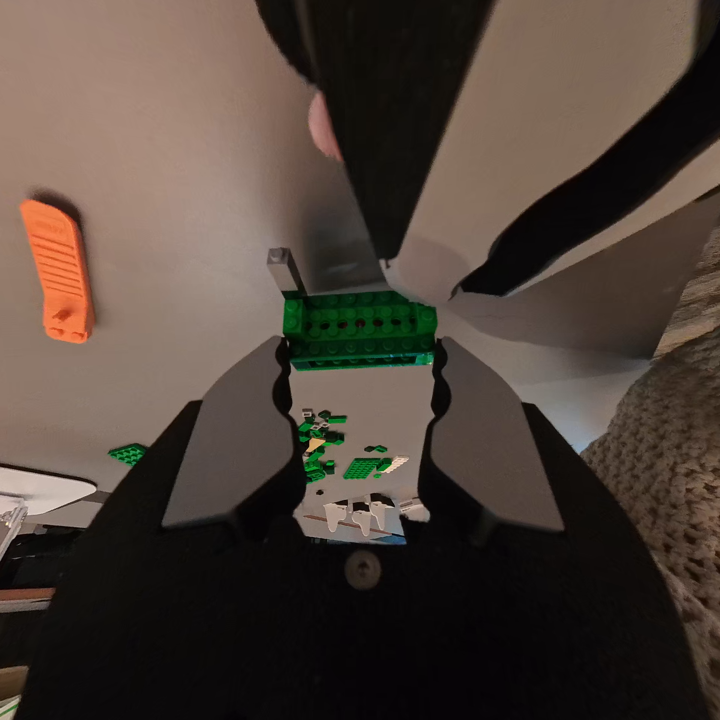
Input: Does the surface at column 615, row 91 lie farther from the camera than the surface at column 588, row 498?
Output: No
Input: I need to know which is nearer the camera, the surface at column 20, row 540 or the surface at column 576, row 364. Reply in plain English.
Output: The surface at column 576, row 364 is the nearer one.
Input: Which is further into the scene, the surface at column 466, row 189 or the surface at column 528, row 267? Reply in plain English.
Output: The surface at column 528, row 267.
Input: How far is the surface at column 213, row 363 from where the picture was taken in cm? Round it. Reply in plain English.
Output: About 20 centimetres.
Input: Tell me the distance between the surface at column 528, row 267 and the surface at column 466, row 189. (in cm) Round it. Reply in plain English.
Output: roughly 5 centimetres
